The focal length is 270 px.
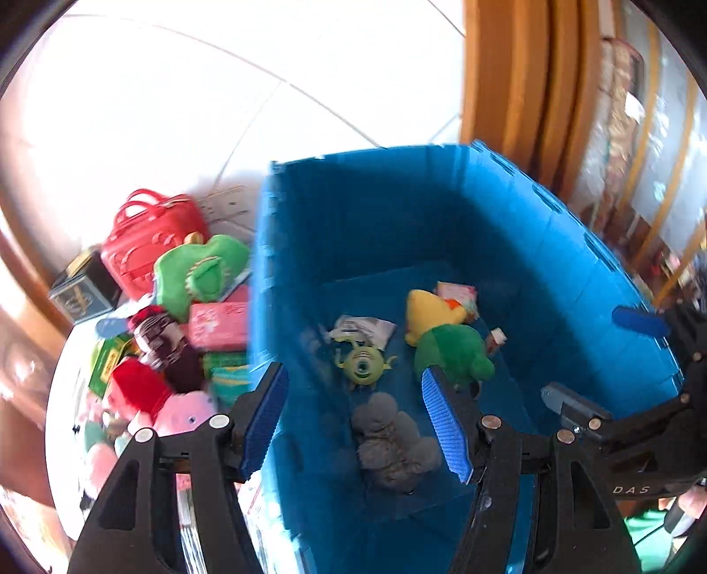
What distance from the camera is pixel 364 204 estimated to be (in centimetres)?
47.7

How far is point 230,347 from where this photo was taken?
42.4cm

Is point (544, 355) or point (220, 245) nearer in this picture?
point (544, 355)

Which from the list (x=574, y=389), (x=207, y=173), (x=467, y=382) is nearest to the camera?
(x=574, y=389)

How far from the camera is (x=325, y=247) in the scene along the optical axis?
1.745 feet

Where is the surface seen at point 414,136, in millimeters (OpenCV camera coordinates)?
(151, -398, 567)

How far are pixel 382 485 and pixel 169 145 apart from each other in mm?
852

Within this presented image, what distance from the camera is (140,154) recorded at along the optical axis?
1.523 feet

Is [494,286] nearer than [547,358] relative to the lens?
No

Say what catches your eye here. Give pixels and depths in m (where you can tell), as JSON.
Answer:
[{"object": "pink box", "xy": [457, 293], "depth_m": 0.494}, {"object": "dark tin", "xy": [81, 289]}, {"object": "one-eyed green monster", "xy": [363, 364], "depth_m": 0.431}, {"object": "grey plush", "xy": [389, 441], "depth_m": 0.326}, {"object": "green pouch", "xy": [199, 269], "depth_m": 0.454}, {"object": "pink packet", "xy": [219, 324], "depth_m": 0.433}]

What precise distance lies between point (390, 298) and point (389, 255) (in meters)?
0.095

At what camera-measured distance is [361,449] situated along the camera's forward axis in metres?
0.326

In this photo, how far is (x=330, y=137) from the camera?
1.879 feet

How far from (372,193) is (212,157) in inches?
18.29

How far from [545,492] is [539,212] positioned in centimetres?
36.3

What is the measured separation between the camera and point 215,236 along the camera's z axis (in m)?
0.496

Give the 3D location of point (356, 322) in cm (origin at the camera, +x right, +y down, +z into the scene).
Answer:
(0.8, 4.3, 49.9)

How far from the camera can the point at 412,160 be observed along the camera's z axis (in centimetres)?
42.6
